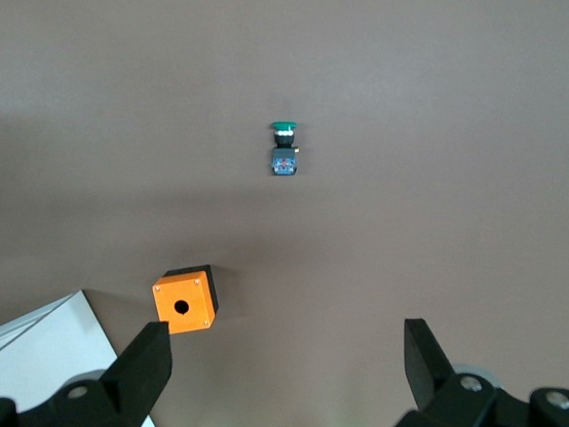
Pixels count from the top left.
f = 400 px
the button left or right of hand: left
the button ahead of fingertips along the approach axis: 0.432m
